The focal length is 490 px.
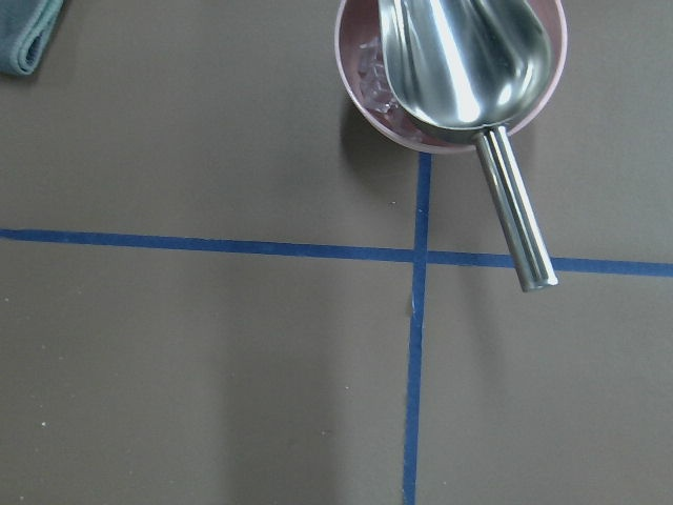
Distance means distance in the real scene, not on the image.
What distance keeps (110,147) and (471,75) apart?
0.29 m

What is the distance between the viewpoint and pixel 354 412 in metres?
0.37

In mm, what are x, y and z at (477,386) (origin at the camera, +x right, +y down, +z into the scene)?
(105, 102, 366)

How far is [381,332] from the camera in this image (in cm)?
37.4

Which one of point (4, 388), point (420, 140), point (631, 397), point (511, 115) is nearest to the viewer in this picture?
point (511, 115)

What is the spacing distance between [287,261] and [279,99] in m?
0.13

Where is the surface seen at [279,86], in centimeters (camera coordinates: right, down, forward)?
(-4.7, -13.2, 39.2)

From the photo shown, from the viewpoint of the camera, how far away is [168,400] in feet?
1.26

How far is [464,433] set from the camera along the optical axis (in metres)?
0.36

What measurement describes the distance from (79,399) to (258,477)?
0.16 meters

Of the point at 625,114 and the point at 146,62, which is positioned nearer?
the point at 625,114

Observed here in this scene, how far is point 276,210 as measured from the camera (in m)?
0.39

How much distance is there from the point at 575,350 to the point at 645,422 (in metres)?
0.07

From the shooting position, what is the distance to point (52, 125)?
15.97 inches

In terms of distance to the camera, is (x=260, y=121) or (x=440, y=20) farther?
(x=260, y=121)

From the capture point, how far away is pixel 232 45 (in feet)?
1.30

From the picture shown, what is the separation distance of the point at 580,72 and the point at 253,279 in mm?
300

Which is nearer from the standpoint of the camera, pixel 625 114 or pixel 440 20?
pixel 440 20

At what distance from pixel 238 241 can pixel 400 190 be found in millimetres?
134

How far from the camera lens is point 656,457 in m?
0.35

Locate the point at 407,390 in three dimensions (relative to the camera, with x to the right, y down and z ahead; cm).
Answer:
(5.3, 10.6, 37.0)

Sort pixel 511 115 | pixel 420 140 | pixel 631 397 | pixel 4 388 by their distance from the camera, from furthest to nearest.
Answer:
pixel 4 388 > pixel 631 397 > pixel 420 140 > pixel 511 115

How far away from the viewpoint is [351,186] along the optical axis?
38.3 centimetres
